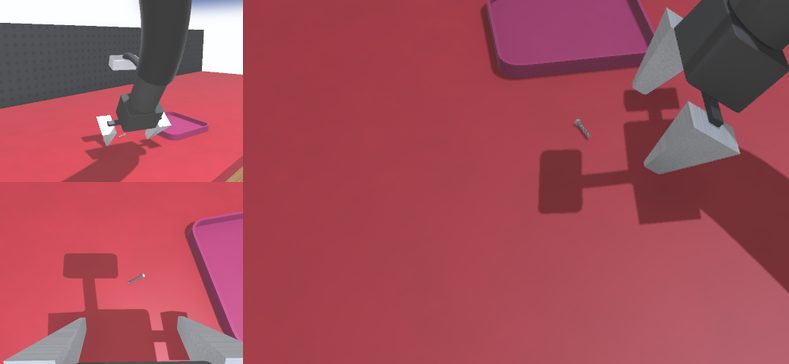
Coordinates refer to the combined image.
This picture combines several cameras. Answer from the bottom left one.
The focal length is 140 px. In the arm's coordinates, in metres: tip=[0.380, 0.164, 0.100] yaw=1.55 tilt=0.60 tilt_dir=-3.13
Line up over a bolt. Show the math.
Bolt: pixel (137, 278)
Where the gripper would land if lowered vertically: (131, 322)
Offset right in the image ~ 0.010 m
Offset up in the image ~ 0.052 m
Image right, in the arm's axes = (cos(yaw), sin(yaw)) = (cos(1.55), sin(1.55)) = (0.021, 1.000)
Image up, in the arm's axes = (-sin(yaw), cos(yaw)) = (-1.000, 0.021)
Move = offset right * image right + offset up * image up = 0.010 * (0.021, 1.000) + 0.052 * (-1.000, 0.021) = (-0.052, 0.011) m
Target = tip + move = (0.380, 0.164) + (-0.052, 0.011) = (0.328, 0.175) m
Length of the move = sqrt((-0.052)**2 + 0.011**2) = 0.053 m
Already lined up (within 0.02 m)? 0.053 >= 0.02, so no
